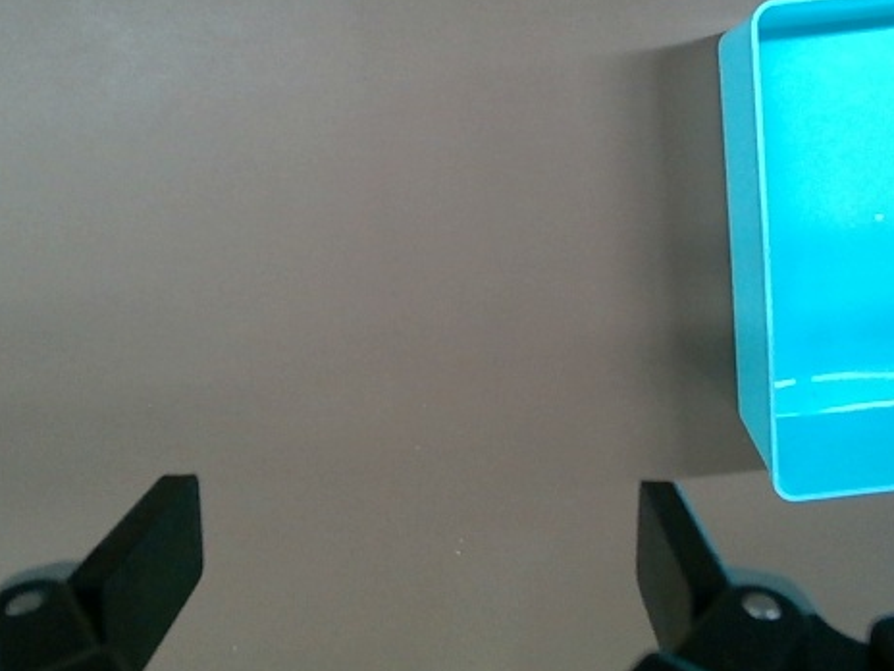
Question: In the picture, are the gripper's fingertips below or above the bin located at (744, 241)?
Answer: below

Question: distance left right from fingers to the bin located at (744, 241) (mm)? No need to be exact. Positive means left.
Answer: -201

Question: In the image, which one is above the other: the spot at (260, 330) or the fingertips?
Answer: the spot at (260, 330)

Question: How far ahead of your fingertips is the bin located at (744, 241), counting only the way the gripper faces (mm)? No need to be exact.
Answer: 356

